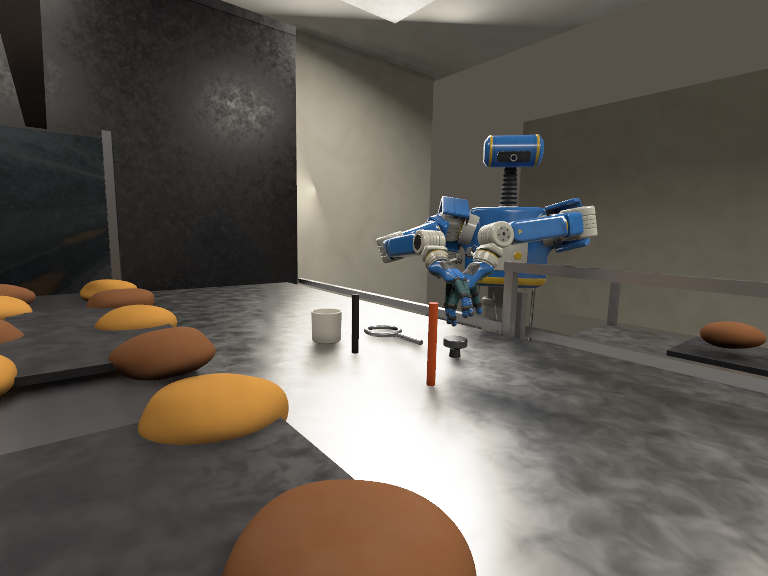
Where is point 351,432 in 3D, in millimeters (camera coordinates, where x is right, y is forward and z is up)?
(-53, 677, -238)

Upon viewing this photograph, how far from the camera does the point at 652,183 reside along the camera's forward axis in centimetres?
566.9

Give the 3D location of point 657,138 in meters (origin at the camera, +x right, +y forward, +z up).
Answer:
(3.707, 5.585, 2.026)

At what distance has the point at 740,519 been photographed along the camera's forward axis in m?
0.486

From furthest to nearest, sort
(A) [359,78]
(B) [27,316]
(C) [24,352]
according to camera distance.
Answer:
(A) [359,78] → (B) [27,316] → (C) [24,352]

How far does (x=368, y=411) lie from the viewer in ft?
2.485

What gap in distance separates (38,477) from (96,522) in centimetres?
11.1

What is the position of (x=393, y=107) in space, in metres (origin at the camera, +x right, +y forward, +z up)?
(0.109, 4.742, 2.077)

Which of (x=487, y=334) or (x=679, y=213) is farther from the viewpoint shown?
(x=679, y=213)

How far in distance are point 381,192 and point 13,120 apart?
3276 millimetres

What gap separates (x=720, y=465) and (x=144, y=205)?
9.202 ft

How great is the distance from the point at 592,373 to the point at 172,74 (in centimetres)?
277.2

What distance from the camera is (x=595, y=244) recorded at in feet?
20.745

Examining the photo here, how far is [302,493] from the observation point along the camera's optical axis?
32.6 centimetres

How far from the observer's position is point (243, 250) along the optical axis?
2.890 m

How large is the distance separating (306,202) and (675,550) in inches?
160.95

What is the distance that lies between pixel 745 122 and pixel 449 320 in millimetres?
5981

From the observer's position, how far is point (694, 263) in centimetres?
536.0

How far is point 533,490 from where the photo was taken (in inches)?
20.99

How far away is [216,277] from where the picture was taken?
279.7 centimetres

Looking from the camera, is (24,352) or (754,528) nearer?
(754,528)

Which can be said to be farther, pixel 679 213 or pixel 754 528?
pixel 679 213

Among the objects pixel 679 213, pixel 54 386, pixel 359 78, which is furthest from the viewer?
pixel 679 213
